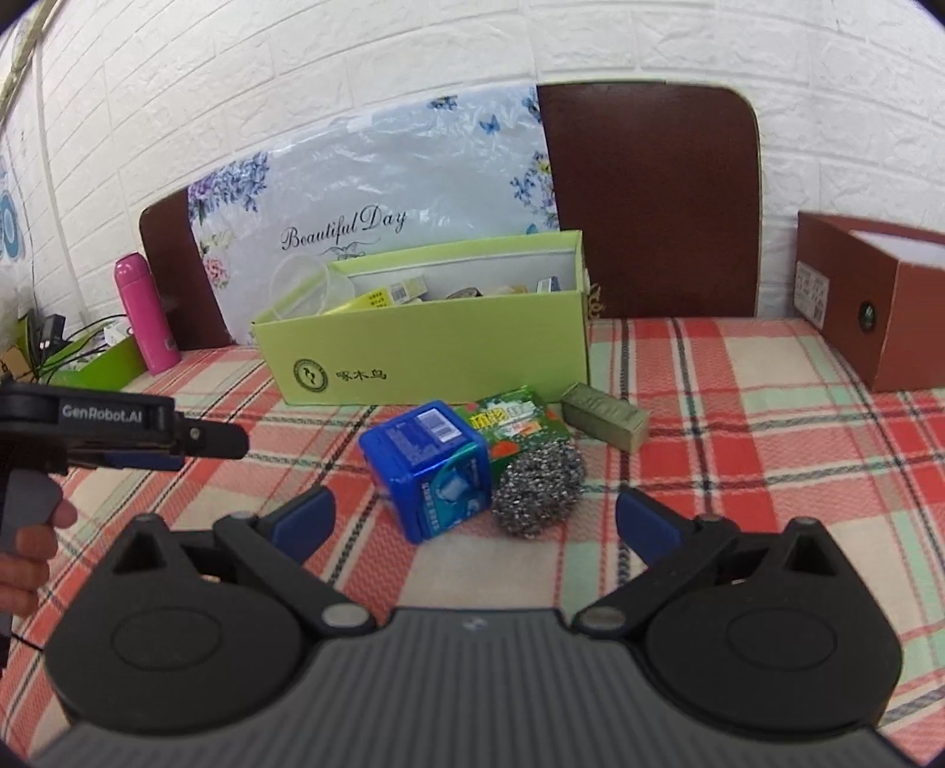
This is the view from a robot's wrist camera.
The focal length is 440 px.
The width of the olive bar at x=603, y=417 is 3.2 centimetres.
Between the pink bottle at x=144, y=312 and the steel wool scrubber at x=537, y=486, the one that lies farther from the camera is the pink bottle.
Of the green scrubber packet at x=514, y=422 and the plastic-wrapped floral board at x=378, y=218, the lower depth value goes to the green scrubber packet.
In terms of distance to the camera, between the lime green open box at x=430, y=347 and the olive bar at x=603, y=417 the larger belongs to the lime green open box.
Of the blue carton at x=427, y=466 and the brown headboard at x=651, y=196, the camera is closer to the blue carton.
